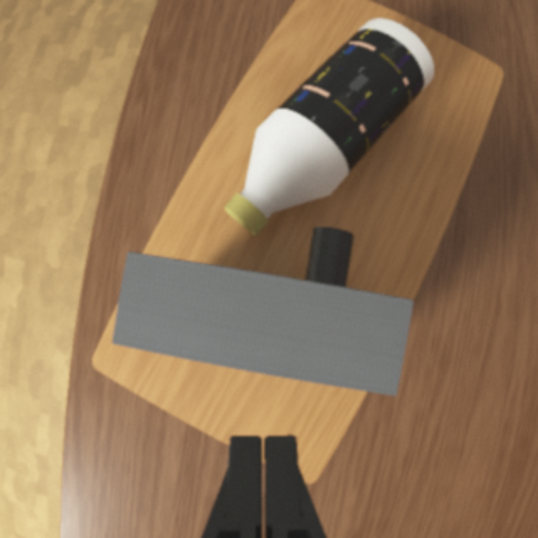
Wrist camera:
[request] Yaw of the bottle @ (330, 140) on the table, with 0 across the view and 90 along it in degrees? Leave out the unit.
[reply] 49
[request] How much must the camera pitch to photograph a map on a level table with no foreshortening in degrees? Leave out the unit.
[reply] 7
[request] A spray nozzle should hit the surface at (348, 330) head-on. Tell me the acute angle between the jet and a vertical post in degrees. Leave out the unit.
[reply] 0
